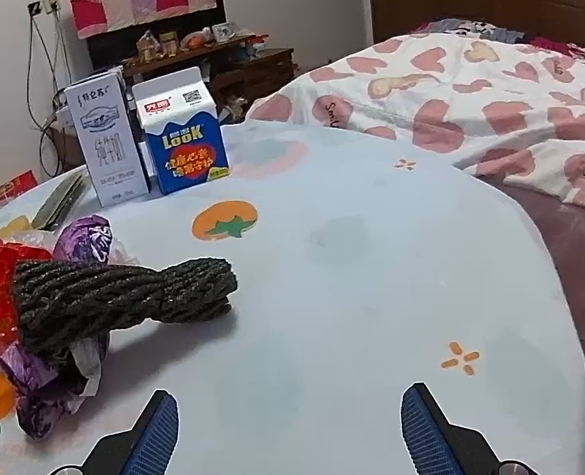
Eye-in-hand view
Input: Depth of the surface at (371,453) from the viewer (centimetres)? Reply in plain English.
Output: The photo places the surface at (371,453) at a depth of 15.3 centimetres.
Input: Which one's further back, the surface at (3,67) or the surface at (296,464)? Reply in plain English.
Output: Out of the surface at (3,67) and the surface at (296,464), the one further from the camera is the surface at (3,67).
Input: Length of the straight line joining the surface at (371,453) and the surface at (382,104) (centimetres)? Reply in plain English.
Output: The surface at (382,104) lies at a distance from the surface at (371,453) of about 81.4 centimetres.
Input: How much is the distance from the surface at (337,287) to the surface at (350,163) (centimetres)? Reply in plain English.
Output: distance from the surface at (337,287) to the surface at (350,163) is roughly 17.2 centimetres
